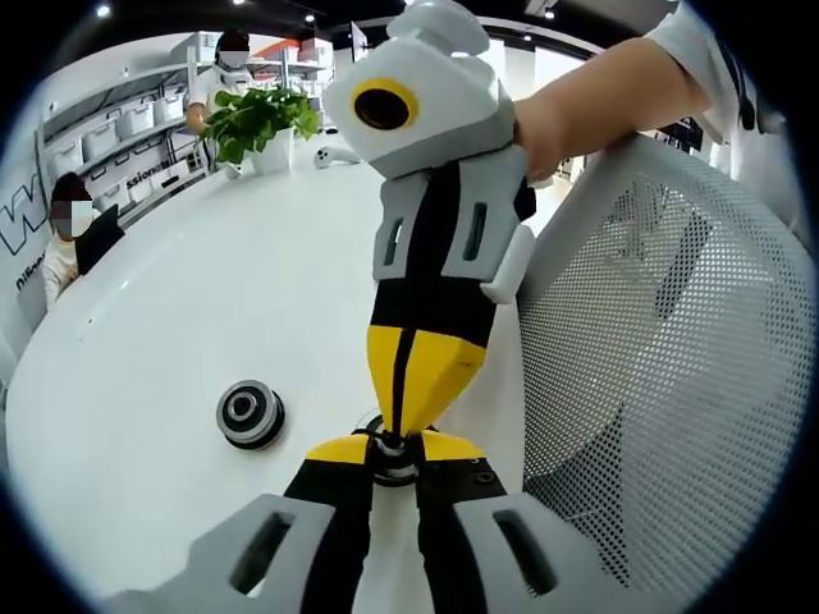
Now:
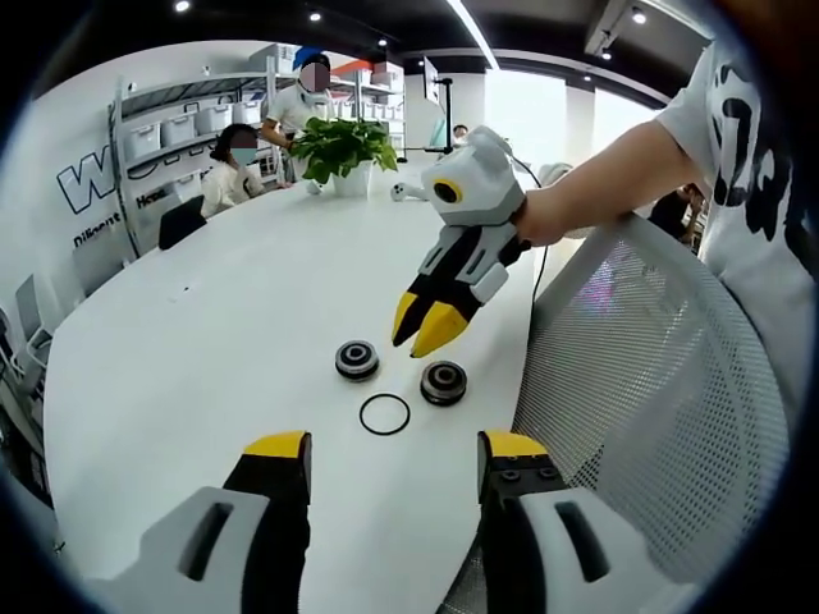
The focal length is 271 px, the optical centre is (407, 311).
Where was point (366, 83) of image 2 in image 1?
[293, 61]
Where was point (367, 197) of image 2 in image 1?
[290, 171]
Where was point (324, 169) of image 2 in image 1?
[237, 147]
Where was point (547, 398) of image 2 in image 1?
[566, 423]
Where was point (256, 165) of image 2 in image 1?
[184, 162]
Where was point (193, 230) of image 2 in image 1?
[110, 246]
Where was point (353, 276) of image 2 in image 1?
[257, 268]
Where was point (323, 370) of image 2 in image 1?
[213, 429]
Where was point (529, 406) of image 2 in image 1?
[538, 437]
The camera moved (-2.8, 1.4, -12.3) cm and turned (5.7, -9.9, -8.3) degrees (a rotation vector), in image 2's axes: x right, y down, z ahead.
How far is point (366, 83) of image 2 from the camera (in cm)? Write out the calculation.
Match in image 1: (293, 61)
Lens distortion: too large to triangulate
Estimated depth: about 259.0 cm
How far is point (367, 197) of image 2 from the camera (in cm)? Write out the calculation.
Match in image 1: (290, 171)
Lens distortion: too large to triangulate
Estimated depth: about 86.2 cm
